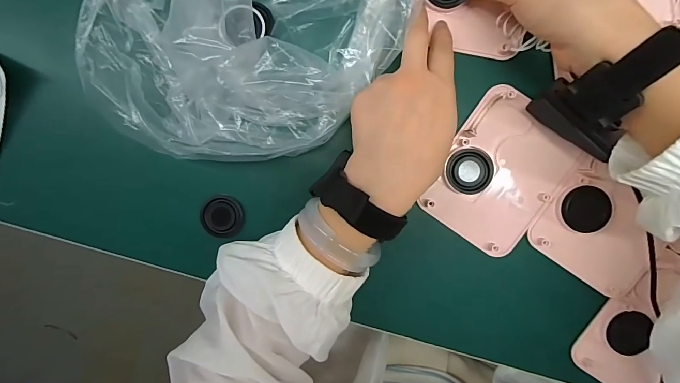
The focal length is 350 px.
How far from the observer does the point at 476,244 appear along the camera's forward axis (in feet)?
1.038

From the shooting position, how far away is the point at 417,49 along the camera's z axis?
26.0cm

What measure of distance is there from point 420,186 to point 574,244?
0.174 m

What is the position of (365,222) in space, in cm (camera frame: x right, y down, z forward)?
(1.6, 2.0, 23.3)

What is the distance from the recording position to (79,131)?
397mm

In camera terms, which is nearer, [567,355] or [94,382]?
[567,355]

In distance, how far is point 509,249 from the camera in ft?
1.041

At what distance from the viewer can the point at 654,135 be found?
22.0 centimetres

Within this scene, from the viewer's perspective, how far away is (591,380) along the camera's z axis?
1.092 ft

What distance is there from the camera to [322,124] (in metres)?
0.277

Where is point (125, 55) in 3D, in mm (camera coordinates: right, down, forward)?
(-173, -110, 272)

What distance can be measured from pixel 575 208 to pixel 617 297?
0.086 metres

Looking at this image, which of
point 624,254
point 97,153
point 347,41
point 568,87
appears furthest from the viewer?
point 97,153

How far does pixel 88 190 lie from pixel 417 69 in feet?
1.471

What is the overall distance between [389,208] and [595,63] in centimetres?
15.4

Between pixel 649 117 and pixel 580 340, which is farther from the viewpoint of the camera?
pixel 580 340

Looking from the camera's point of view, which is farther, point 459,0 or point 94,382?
point 94,382

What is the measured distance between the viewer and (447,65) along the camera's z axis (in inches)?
10.41

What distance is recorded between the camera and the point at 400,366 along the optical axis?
411 millimetres

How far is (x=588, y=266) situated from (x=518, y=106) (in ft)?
0.499

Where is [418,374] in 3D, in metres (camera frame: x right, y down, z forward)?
(0.087, 0.206, 0.405)

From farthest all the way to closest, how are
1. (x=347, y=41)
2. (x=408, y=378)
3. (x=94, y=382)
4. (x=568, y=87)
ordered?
(x=94, y=382) > (x=408, y=378) > (x=347, y=41) > (x=568, y=87)

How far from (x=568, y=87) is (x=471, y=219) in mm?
124
